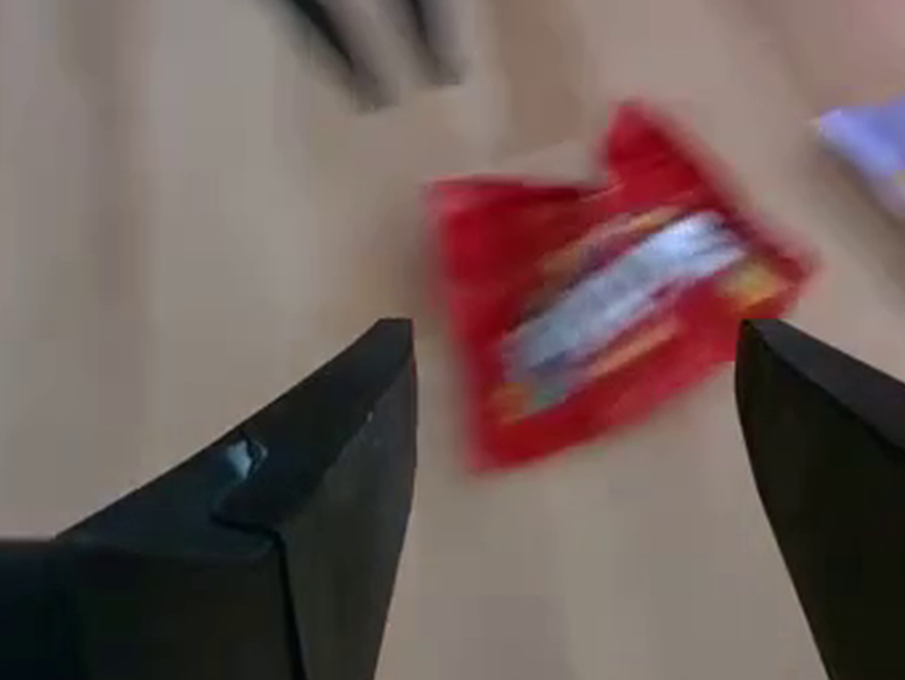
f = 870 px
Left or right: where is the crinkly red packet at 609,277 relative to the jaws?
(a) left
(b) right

(b)

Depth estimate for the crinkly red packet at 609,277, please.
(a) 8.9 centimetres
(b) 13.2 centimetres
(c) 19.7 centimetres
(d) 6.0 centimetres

(c)

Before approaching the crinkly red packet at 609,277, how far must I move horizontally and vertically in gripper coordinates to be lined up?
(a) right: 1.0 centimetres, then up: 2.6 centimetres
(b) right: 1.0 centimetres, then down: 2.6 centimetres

(b)

